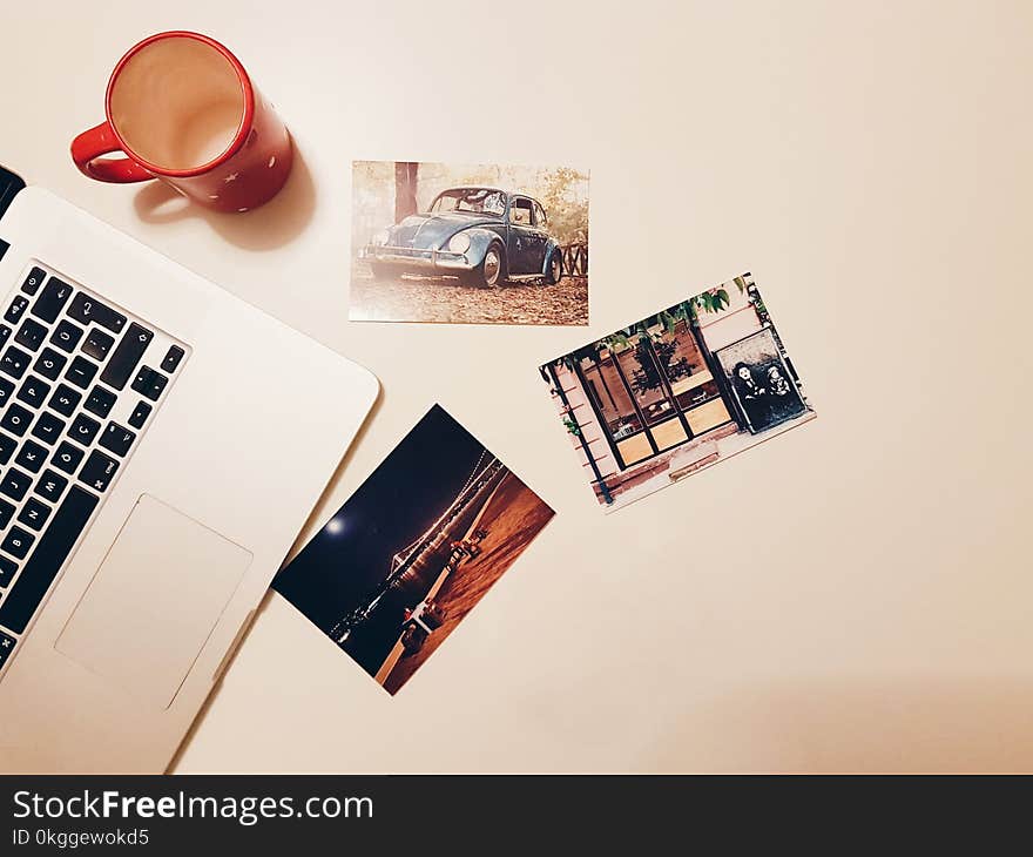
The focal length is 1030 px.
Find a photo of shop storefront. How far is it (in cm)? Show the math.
Pixel: (677, 391)
Endpoints: (572, 440), (781, 344)
Span in pixels = √((781 - 572)² + (440 - 344)²) = 230 px
Actual span ≈ 14.4 cm
Distance from the camera = focal length · actual span / span in pixels = 1030 · 14.4 / 230 = 64.5 cm
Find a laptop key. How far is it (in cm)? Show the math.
Pixel: (127, 356)
Endpoints: (109, 385), (143, 326)
Span in pixels = √((143 - 109)² + (385 - 326)²) = 68 px
Actual span ≈ 4.0 cm
Distance from the camera = focal length · actual span / span in pixels = 1030 · 4.0 / 68 = 60.6 cm
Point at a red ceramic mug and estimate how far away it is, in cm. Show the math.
Pixel: (189, 125)
Endpoints: (107, 94), (290, 164)
Span in pixels = √((290 - 107)² + (164 - 94)²) = 196 px
Actual span ≈ 11.1 cm
Distance from the camera = focal length · actual span / span in pixels = 1030 · 11.1 / 196 = 58.3 cm
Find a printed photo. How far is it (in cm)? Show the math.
Pixel: (413, 548)
Endpoints: (333, 640), (495, 459)
Span in pixels = √((495 - 333)² + (640 - 459)²) = 243 px
Actual span ≈ 14.9 cm
Distance from the camera = focal length · actual span / span in pixels = 1030 · 14.9 / 243 = 63.2 cm
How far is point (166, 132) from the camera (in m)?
0.60
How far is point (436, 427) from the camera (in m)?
0.63
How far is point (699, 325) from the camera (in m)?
0.65
